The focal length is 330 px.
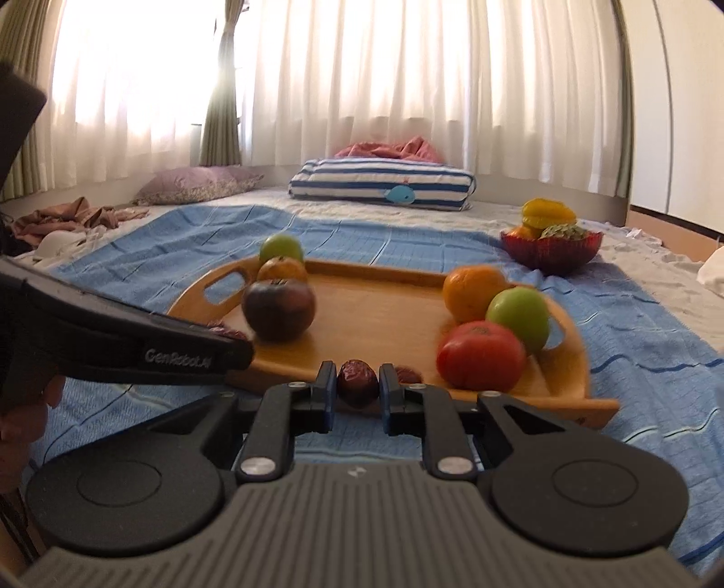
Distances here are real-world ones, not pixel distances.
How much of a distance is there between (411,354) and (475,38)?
70.23 inches

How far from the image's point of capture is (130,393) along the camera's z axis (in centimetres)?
19.3

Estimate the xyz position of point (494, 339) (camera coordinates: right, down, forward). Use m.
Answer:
(0.090, 0.034, 0.209)

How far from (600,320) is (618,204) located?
1.648 metres

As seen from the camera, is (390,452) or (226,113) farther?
(226,113)

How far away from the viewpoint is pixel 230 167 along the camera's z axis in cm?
167.0

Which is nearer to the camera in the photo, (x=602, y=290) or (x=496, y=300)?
(x=496, y=300)

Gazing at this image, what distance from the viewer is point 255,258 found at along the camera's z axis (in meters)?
0.406

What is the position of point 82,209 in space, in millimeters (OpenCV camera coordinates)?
(-876, -251, 785)

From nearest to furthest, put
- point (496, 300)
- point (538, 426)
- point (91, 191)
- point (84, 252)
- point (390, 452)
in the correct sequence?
point (538, 426)
point (390, 452)
point (496, 300)
point (84, 252)
point (91, 191)

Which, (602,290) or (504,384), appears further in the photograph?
(602,290)

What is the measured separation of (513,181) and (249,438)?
1.790 m

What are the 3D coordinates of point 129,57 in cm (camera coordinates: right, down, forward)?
(-100.7, -101.6, 95.8)

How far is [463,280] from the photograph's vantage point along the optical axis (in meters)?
0.303

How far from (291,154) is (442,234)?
4.442ft

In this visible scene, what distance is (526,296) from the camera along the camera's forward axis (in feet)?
0.812

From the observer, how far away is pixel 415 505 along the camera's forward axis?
4.6cm

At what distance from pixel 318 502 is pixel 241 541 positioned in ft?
0.049

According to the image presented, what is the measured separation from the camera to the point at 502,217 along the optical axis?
3.756 feet

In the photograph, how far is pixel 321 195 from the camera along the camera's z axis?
1.260 meters

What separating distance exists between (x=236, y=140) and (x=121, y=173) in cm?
74.4

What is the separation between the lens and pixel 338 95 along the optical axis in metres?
1.598

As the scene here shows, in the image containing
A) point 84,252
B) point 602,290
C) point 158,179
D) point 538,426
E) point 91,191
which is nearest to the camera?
point 538,426
